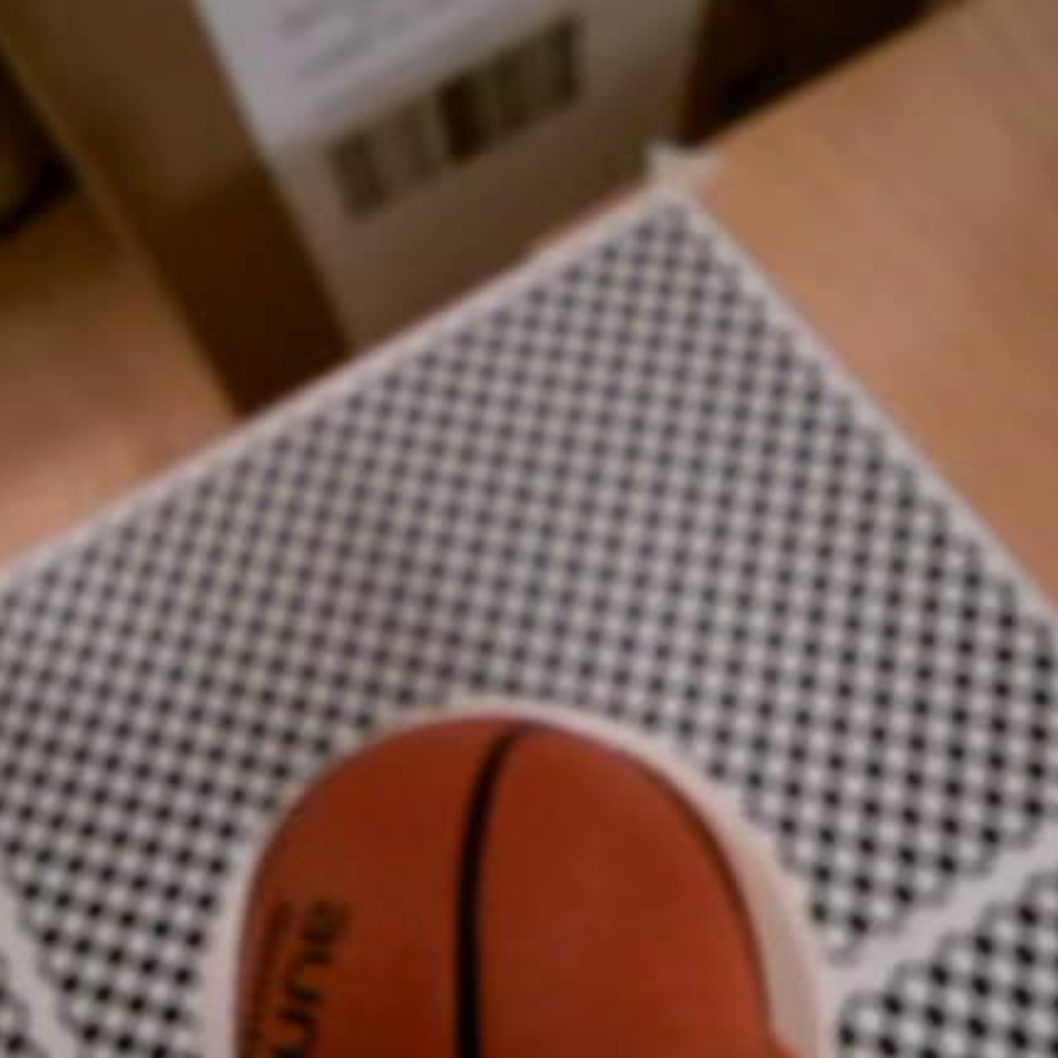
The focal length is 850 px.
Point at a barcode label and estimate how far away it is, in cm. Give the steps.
Pixel: (529, 82)
Edges: (339, 183), (578, 57)
Apparent size = sqrt((578 - 339)^2 + (183 - 57)^2) = 270 px
Physical size ≈ 11.7 cm
Distance = focal length * physical size / apparent size = 850 * 11.7 / 270 = 36.8 cm
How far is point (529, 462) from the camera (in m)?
0.245
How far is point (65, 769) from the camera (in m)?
0.234
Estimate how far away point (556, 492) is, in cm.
24.2
